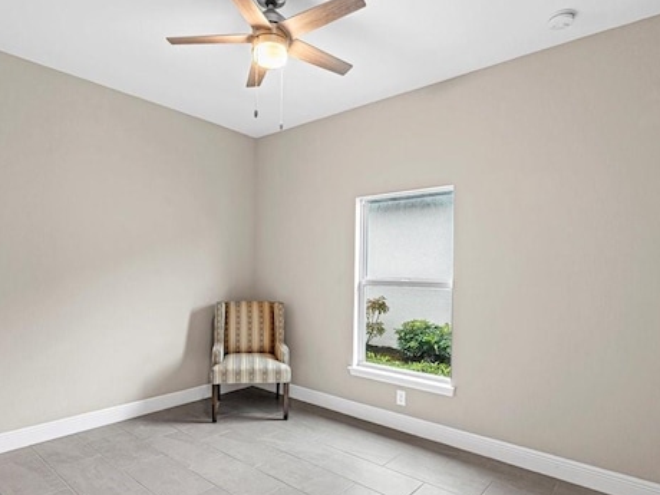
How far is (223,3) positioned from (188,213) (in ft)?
6.64

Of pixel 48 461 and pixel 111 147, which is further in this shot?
pixel 111 147

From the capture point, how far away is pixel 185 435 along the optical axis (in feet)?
10.2

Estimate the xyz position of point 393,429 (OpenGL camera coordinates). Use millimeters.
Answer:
(505, -1468, -3415)

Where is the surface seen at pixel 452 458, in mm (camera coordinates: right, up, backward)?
(831, -1447, -2930)

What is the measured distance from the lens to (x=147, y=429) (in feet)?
10.4

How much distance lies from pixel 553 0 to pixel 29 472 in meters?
4.03

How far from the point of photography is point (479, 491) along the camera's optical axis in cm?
251

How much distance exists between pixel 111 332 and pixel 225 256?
53.0 inches

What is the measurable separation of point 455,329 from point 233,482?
1.86 metres

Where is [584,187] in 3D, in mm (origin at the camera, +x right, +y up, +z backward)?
(1514, 353, -2715)

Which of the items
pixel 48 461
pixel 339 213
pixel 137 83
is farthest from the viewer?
pixel 339 213

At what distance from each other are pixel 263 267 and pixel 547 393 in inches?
110

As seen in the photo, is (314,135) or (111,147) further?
(314,135)

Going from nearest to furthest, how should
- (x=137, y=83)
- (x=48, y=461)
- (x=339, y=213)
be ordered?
1. (x=48, y=461)
2. (x=137, y=83)
3. (x=339, y=213)

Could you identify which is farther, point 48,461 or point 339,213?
point 339,213

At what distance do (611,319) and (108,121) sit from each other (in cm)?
377

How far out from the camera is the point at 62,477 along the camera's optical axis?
2413 millimetres

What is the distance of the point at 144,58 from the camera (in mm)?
2916

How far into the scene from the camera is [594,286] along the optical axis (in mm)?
2656

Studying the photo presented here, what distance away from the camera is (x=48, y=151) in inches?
118

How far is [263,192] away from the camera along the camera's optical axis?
4559mm

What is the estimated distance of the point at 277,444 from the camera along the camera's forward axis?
10.00 ft
